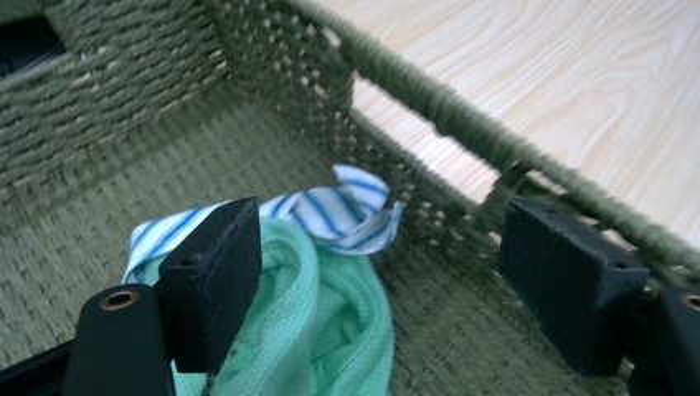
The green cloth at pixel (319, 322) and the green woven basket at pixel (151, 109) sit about 8.0 in from each other.
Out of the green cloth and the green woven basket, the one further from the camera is the green woven basket.
